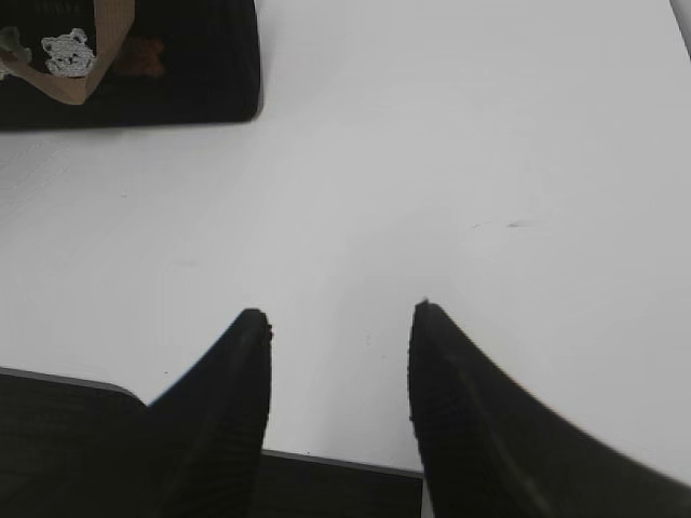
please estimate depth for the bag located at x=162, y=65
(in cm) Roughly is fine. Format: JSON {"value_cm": 39}
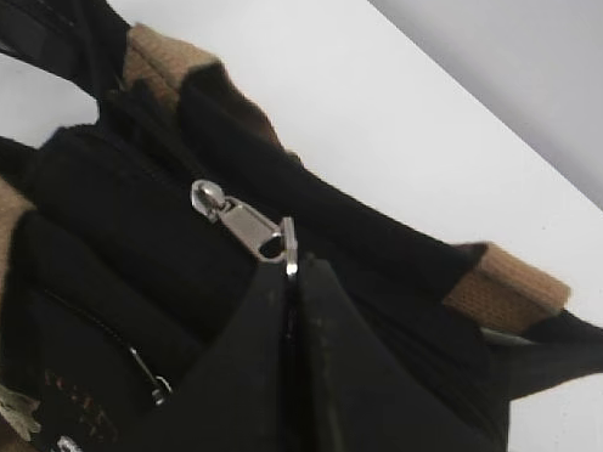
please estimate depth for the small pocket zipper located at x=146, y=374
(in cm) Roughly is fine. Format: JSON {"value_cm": 17}
